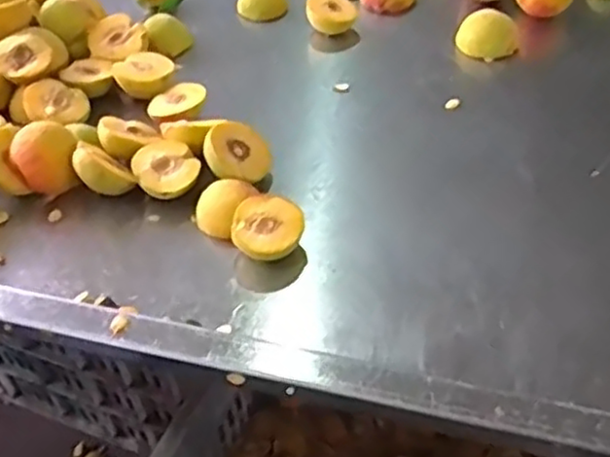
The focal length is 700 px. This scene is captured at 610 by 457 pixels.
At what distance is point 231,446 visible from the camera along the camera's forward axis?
69.0cm

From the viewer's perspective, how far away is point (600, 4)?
861mm

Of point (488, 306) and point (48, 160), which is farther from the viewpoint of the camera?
point (48, 160)

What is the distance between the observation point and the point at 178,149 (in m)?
0.618

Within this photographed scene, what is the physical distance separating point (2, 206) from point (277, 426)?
1.105ft

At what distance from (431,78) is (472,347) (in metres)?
0.341

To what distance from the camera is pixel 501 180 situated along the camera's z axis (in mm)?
621

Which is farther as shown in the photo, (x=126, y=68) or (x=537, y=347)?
(x=126, y=68)

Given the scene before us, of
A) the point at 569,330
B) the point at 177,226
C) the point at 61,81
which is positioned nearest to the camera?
the point at 569,330

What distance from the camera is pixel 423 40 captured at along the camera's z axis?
0.793m

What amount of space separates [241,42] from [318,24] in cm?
11.0

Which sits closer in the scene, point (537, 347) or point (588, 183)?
point (537, 347)

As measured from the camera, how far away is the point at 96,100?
0.748 meters

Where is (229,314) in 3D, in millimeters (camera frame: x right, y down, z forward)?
(-56, 64, 519)

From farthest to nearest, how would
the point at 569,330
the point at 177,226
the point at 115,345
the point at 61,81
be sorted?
the point at 61,81 > the point at 177,226 > the point at 569,330 > the point at 115,345

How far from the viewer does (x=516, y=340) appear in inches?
19.50

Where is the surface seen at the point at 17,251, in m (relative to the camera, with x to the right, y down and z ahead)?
(-0.240, 0.019, 0.581)

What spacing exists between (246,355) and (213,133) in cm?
23.9

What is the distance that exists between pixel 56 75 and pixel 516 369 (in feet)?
1.763

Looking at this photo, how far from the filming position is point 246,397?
704mm

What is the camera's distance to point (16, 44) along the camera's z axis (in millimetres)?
706

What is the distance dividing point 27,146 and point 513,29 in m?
0.513

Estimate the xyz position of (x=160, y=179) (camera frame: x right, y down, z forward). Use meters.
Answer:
(-0.125, -0.042, 0.601)
